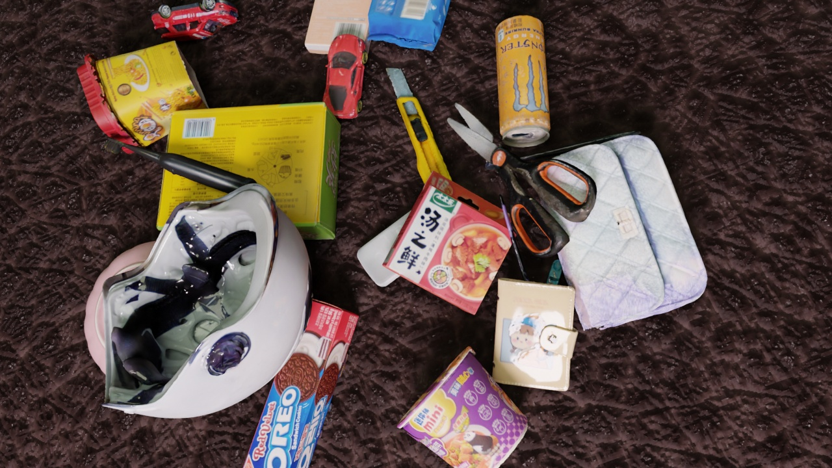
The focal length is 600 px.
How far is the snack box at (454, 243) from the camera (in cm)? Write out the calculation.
Edges: (479, 196), (428, 291)
Physical span parallel to the image plane ≈ 12.1 cm
Span in pixels = √((479 - 428)² + (291 - 196)²) = 108 px
Distance from the camera = focal length × physical span / span in pixels = 600 × 12.1 / 108 = 67.2 cm
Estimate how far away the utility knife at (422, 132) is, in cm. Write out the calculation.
Edges: (389, 68), (433, 172)
Physical span parallel to the image plane ≈ 13.9 cm
Span in pixels = √((433 - 389)² + (172 - 68)²) = 113 px
Distance from the camera = focal length × physical span / span in pixels = 600 × 13.9 / 113 = 73.8 cm
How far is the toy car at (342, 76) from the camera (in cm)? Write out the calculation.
Edges: (350, 34), (340, 118)
Physical span parallel to the image plane ≈ 10.9 cm
Span in pixels = √((350 - 340)² + (118 - 34)²) = 85 px
Distance from the camera = focal length × physical span / span in pixels = 600 × 10.9 / 85 = 76.9 cm
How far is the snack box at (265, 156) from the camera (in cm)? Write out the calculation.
Edges: (162, 174), (339, 174)
Physical span parallel to the image plane ≈ 22.0 cm
Span in pixels = 339 - 162 = 177 px
Distance from the camera = focal length × physical span / span in pixels = 600 × 22.0 / 177 = 74.6 cm
